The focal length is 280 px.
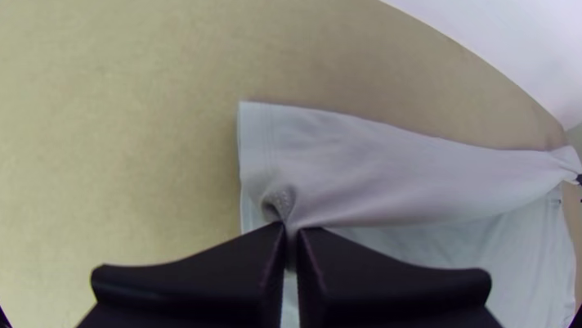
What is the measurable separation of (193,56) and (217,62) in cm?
1.9

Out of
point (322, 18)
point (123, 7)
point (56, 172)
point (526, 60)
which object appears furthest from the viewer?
point (526, 60)

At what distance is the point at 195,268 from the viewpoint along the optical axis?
2.02 inches

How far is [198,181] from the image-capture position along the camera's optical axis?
166 millimetres

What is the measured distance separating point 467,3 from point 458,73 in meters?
0.112

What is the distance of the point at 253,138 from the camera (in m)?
0.185

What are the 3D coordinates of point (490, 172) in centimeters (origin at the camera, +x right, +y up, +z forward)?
(23.2, -1.2, 27.0)

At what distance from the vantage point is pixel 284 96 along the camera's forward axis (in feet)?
0.677

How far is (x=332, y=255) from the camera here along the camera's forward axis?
0.213 ft

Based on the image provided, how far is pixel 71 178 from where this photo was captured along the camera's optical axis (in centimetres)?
13.6

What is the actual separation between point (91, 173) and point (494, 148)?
0.422m

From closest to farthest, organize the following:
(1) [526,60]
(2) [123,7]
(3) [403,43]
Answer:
1. (2) [123,7]
2. (3) [403,43]
3. (1) [526,60]

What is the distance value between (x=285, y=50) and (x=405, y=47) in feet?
0.517

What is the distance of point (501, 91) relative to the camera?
37.5cm

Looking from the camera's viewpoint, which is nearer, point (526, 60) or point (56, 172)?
point (56, 172)

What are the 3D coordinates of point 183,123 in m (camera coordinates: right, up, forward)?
(-0.070, 0.026, 0.173)

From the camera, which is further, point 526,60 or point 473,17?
point 526,60

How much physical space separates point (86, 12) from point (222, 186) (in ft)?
0.634

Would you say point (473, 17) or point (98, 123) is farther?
point (473, 17)

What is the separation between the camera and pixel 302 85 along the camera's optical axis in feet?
0.708

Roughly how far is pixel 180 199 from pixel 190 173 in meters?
0.018

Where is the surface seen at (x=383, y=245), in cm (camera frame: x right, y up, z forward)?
(7.0, -6.2, 19.9)

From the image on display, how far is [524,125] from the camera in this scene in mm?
379
